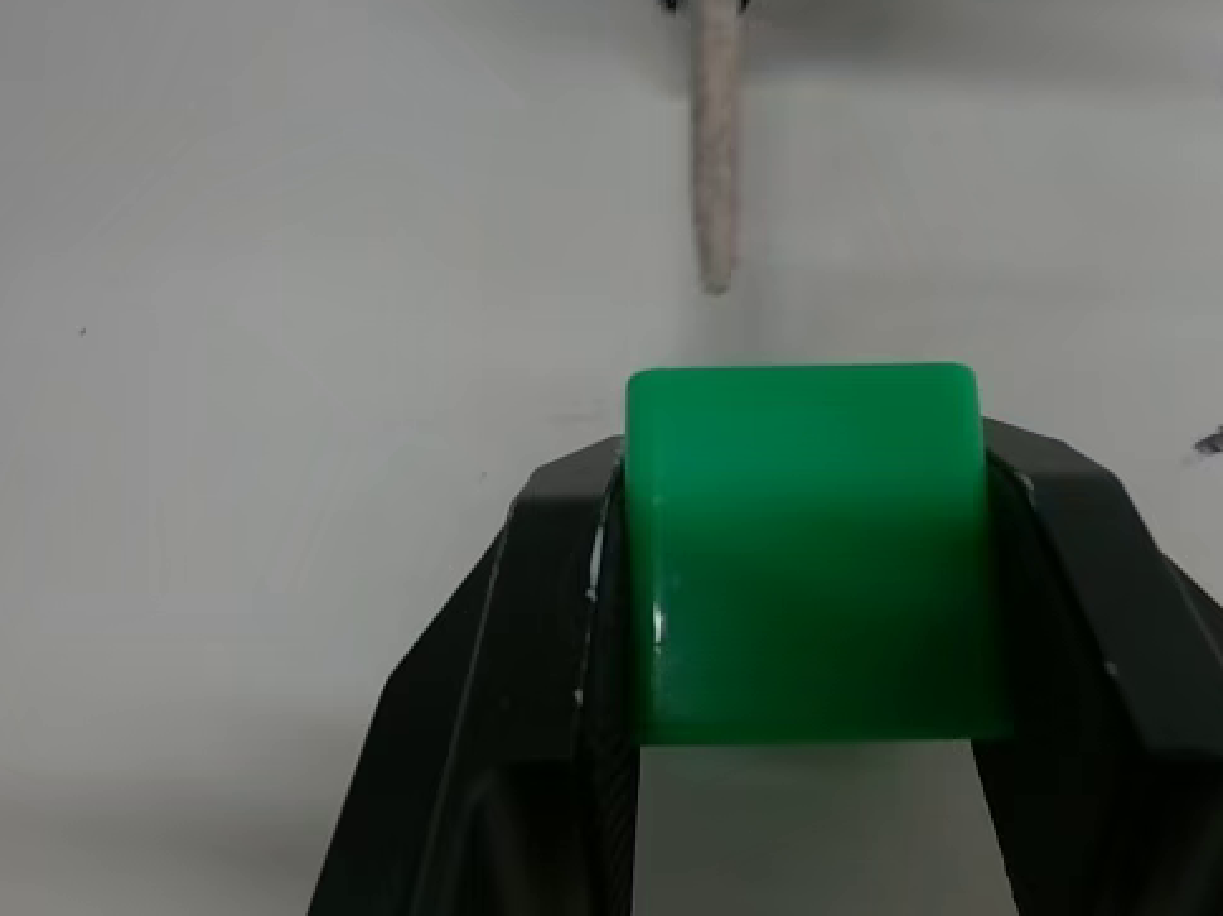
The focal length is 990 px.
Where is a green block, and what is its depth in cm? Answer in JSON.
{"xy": [805, 503], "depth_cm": 7.7}
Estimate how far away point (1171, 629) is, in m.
0.062
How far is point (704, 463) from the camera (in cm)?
7.9
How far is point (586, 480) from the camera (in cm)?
8.3
